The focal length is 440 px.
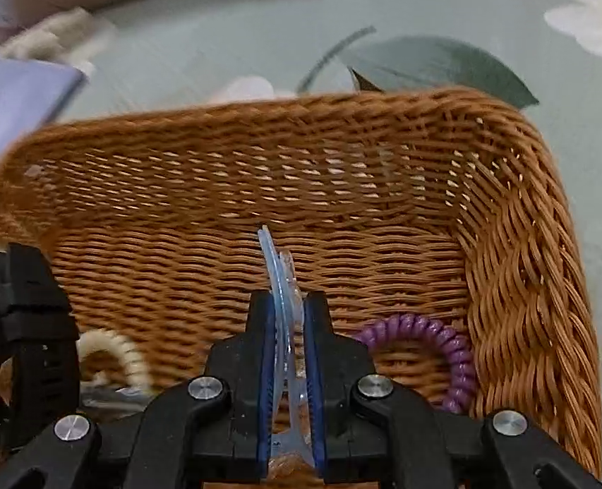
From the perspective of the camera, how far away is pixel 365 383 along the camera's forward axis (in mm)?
85

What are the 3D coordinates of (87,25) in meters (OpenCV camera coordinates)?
(-0.246, -0.246, 0.408)

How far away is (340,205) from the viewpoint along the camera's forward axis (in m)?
0.206

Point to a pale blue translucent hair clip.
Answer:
[279,281]

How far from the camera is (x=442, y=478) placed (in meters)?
0.060

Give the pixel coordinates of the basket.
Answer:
[523,258]

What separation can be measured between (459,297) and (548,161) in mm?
69

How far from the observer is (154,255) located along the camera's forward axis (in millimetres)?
220

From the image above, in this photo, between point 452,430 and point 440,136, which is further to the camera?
point 440,136

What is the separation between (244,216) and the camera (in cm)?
21.7

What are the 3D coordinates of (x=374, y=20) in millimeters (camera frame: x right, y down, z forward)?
(62, -181, 317)

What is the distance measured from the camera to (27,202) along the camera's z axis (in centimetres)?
22.2

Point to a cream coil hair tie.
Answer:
(113,351)

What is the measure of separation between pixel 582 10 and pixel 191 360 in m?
0.402

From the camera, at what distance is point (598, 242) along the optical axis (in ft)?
0.605

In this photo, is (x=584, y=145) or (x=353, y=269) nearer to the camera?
(x=353, y=269)

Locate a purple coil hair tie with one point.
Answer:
(423, 343)

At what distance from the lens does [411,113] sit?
171 millimetres

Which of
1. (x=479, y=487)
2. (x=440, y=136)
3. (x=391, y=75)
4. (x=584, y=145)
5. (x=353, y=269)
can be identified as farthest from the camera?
(x=391, y=75)

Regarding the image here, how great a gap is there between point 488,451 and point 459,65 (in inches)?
10.58

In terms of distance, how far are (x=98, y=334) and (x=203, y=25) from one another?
309mm
